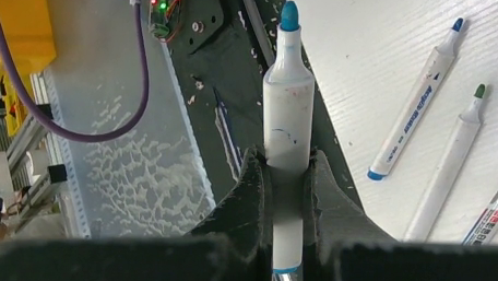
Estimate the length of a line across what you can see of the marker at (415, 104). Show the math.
True span: about 10.9 cm
Endpoints: (376, 179), (462, 19)
Span in the image = sqrt((462 - 376)^2 + (179 - 19)^2) = 182 px
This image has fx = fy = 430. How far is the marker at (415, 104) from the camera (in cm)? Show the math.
Distance from the camera = focal length * true span / span in the image = 430 * 10.9 / 182 = 25.8 cm
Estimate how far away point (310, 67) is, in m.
0.314
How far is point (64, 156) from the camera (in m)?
0.686
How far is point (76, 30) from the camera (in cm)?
60.6
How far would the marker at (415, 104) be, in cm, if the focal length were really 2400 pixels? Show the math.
Distance from the camera = focal length * true span / span in the image = 2400 * 10.9 / 182 = 143.7 cm
